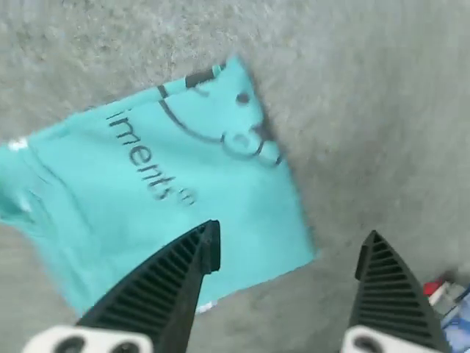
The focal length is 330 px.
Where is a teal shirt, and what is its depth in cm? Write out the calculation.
Pixel: (170, 184)
Edge pixels: (38, 249), (285, 159)
Apparent size = √((285 - 38)² + (249 - 159)²) = 263 px
Physical size ≈ 18.1 cm
Distance = focal length · physical size / apparent size = 330 · 18.1 / 263 = 22.7 cm
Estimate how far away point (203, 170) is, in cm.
23.9
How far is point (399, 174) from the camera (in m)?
0.266
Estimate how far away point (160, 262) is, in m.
0.103
